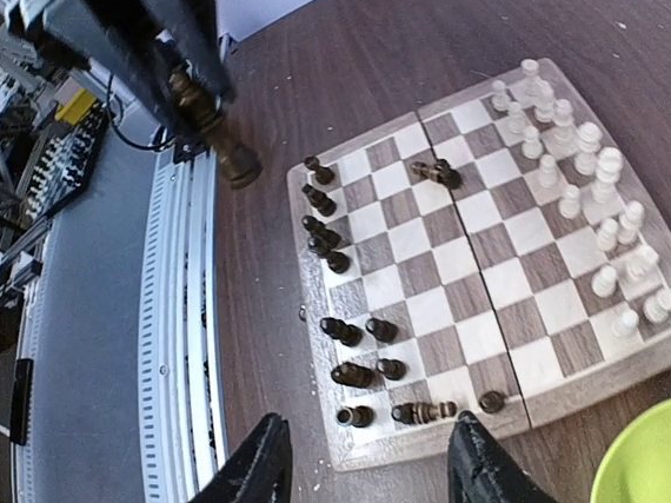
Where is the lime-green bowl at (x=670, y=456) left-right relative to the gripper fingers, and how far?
7.9 in to the right
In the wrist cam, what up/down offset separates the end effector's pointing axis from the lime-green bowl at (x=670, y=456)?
5.0 in down
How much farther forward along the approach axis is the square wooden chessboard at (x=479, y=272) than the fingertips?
about 6.9 in
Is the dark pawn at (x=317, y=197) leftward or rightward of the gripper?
left
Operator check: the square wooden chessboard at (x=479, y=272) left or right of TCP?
right
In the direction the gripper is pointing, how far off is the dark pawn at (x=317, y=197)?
about 9.8 in
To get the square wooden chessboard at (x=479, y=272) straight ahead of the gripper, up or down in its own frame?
down
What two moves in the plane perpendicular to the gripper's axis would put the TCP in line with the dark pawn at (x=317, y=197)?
1.6 in to the left, 1.2 in down
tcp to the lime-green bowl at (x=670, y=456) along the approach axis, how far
about 1.4 in
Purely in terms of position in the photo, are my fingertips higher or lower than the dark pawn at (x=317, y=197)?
lower
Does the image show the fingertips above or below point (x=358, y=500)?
above
